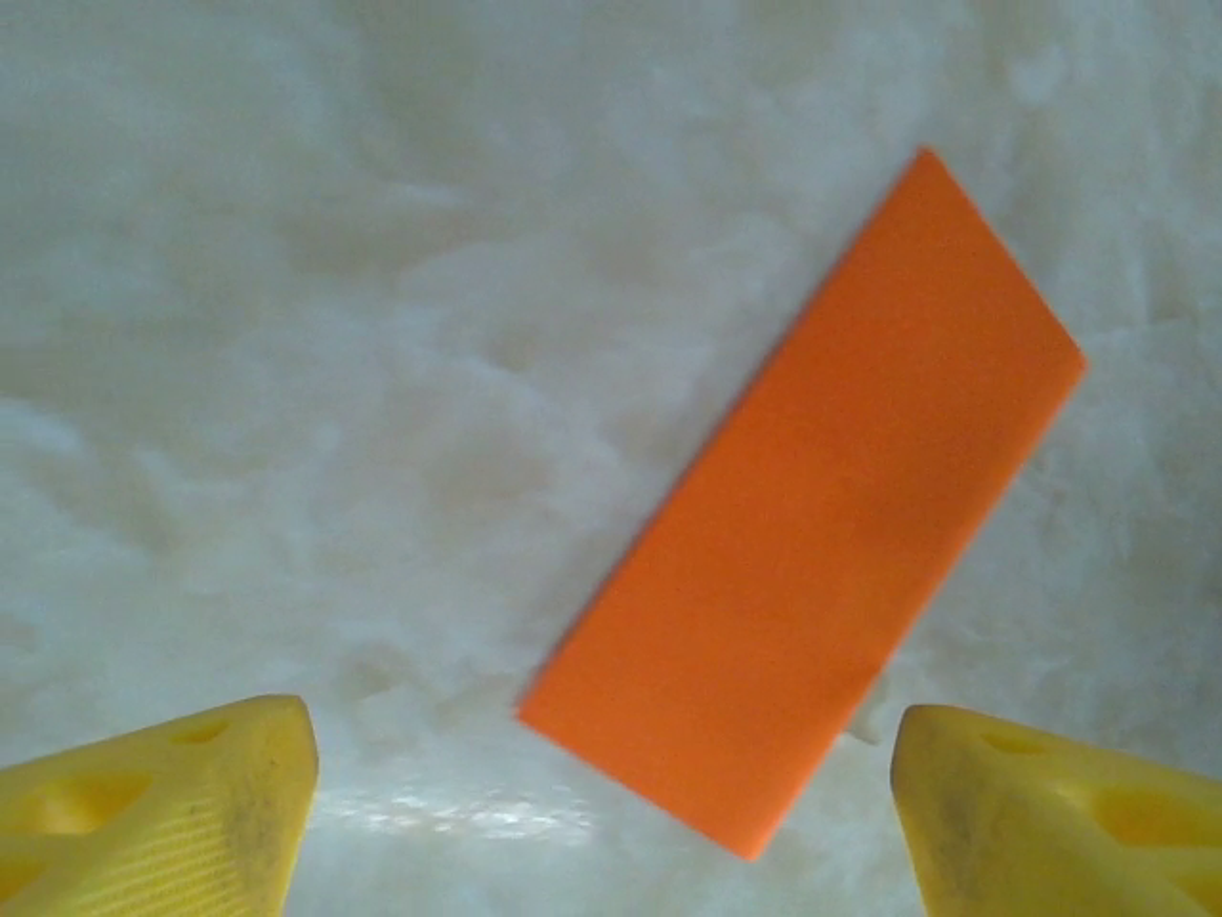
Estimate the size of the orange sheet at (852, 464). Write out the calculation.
True span ≈ 19.9 cm
Opposite edges: (634, 788), (1000, 245)
Apparent span = sqrt((1000 - 634)^2 + (788 - 245)^2) = 655 px
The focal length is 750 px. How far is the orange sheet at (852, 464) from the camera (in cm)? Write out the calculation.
Depth = focal length * true span / apparent span = 750 * 19.9 / 655 = 22.8 cm
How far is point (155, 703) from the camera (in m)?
0.152
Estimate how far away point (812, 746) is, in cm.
23.4
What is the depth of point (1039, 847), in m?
0.065
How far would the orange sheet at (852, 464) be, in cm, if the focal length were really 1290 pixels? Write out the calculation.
Depth = focal length * true span / apparent span = 1290 * 19.9 / 655 = 39.2 cm
